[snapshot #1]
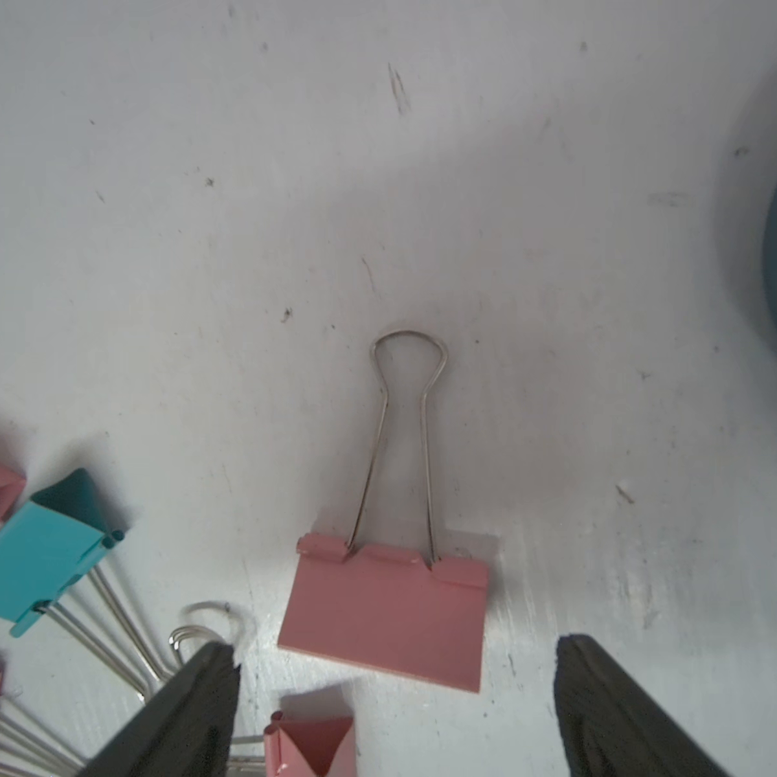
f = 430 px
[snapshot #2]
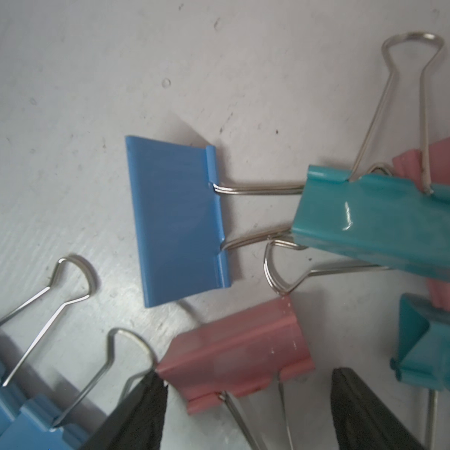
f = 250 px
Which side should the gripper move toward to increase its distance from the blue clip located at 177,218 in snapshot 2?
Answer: Right.
